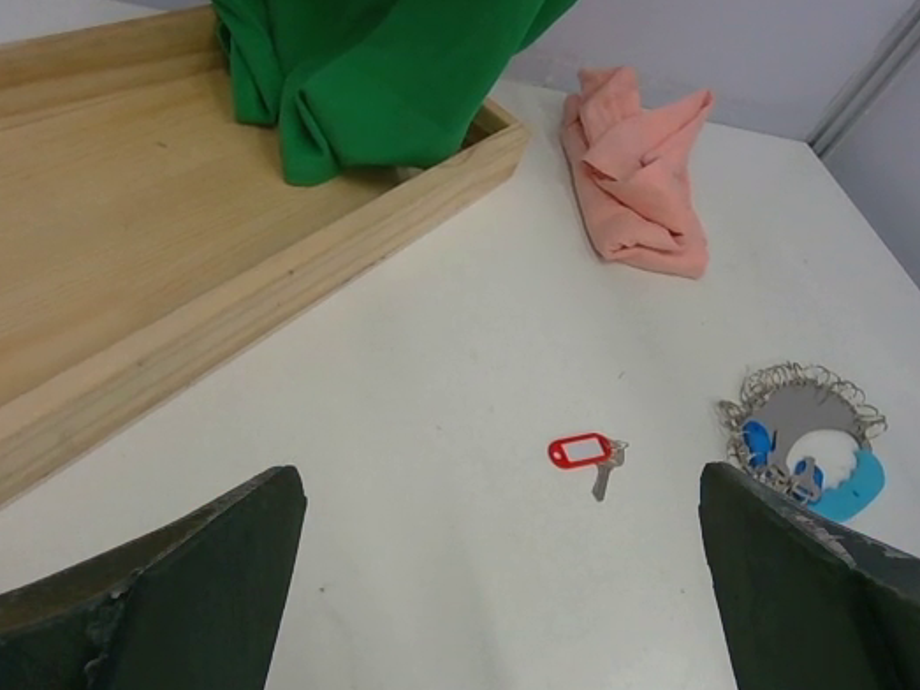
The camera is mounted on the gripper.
Question: How far ahead, along the approach direction, is the silver key from the gripper fingers, in meters?
Answer: 0.189 m

Question: how much to nudge the hand left or right for the red tag
I need it in meters.
Answer: 0.053 m right

Question: how much to nudge the hand left or right for the silver key
I need it in meters.
Answer: 0.079 m right

